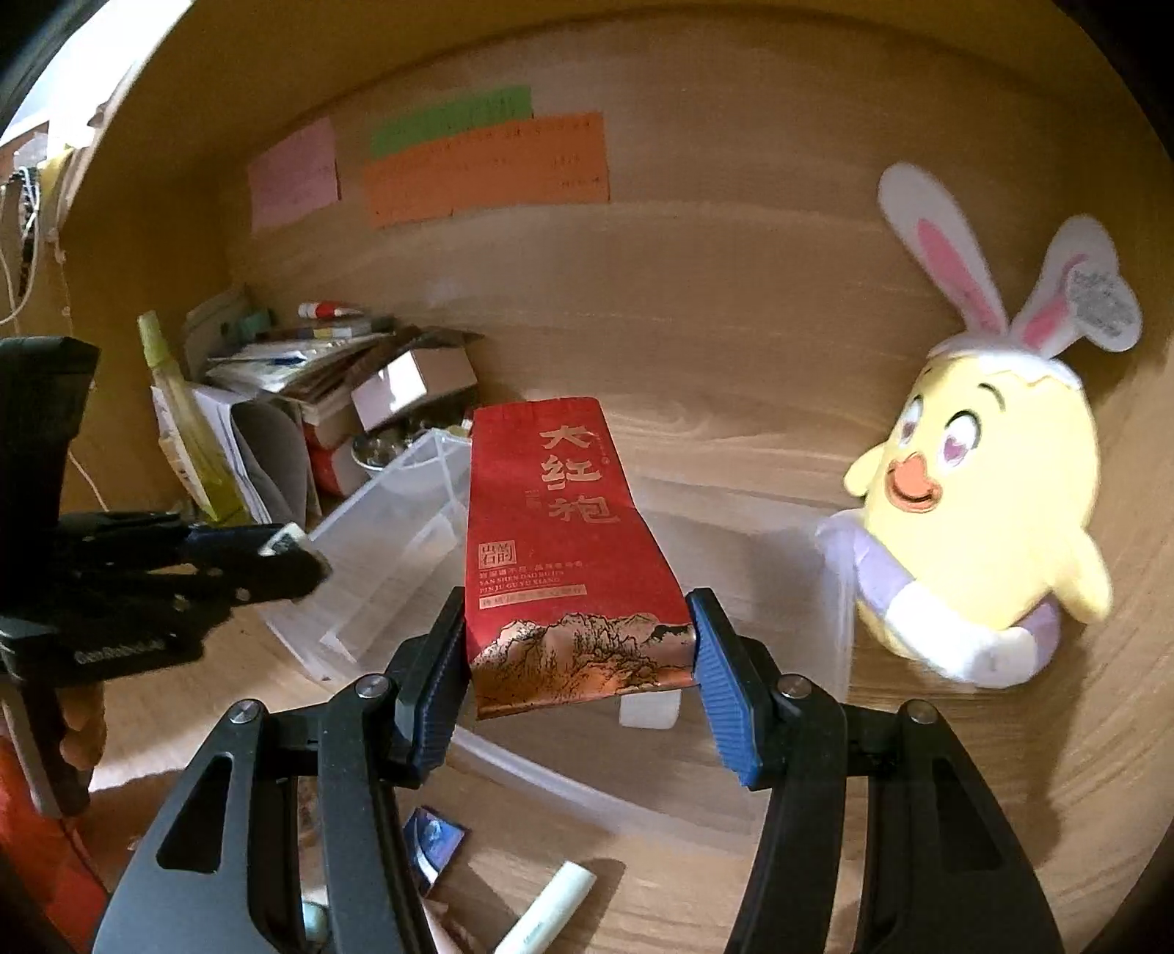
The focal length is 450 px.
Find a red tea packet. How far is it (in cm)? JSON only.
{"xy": [577, 610], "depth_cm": 10.1}
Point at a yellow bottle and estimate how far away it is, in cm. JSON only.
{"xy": [193, 452], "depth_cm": 28.0}
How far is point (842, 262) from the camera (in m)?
0.22
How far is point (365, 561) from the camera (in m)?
0.24
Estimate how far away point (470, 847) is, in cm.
15.2
